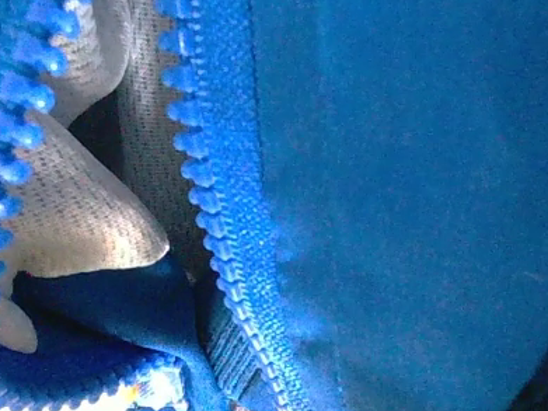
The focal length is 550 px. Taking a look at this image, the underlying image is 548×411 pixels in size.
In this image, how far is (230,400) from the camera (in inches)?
4.32

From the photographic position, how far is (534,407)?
0.069 metres

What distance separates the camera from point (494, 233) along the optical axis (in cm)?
5.9

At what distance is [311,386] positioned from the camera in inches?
3.12

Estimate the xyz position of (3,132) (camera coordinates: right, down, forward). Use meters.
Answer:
(-0.034, -0.009, 0.071)

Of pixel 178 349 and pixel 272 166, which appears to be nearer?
pixel 272 166

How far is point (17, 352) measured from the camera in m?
0.096

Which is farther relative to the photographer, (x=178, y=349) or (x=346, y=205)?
(x=178, y=349)

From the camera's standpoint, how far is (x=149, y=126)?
10.4cm

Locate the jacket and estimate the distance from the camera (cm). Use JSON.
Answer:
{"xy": [444, 183], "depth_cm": 6.1}

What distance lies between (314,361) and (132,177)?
5.4 cm

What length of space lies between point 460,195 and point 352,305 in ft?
0.068

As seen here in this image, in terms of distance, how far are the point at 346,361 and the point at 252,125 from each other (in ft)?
0.112

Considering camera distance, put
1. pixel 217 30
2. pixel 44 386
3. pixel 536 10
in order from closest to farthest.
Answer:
1. pixel 536 10
2. pixel 217 30
3. pixel 44 386

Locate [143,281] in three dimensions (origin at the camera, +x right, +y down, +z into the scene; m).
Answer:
(-0.025, 0.015, 0.106)

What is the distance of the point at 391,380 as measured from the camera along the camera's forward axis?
6.9cm

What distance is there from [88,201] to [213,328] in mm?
34

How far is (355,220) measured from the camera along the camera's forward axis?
0.222ft
